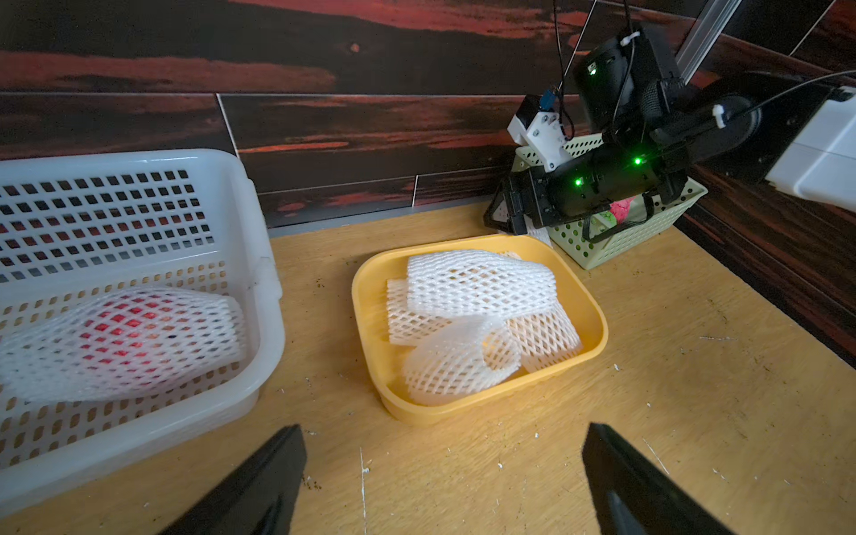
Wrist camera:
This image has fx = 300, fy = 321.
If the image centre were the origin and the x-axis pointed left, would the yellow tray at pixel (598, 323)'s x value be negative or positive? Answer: negative
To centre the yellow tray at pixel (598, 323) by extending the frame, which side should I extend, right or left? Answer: right
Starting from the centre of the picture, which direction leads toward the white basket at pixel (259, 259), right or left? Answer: left
